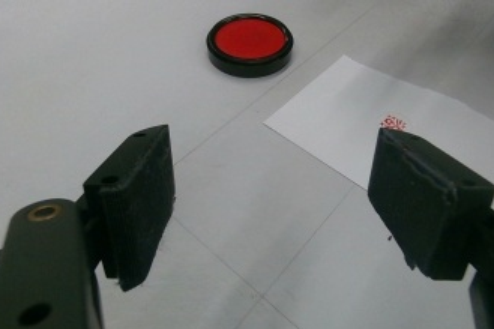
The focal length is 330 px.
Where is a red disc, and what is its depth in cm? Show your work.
Location: (250, 38)
Opposite edges: (215, 39), (286, 39)
Apparent span = 286 - 215 = 71 px
Actual span ≈ 5.6 cm
Distance from the camera = focal length × actual span / apparent span = 330 × 5.6 / 71 = 26.0 cm
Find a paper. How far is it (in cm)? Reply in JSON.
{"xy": [355, 101], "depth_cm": 23.7}
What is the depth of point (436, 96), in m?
0.240
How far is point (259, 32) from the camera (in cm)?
26.4
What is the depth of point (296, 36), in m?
0.282
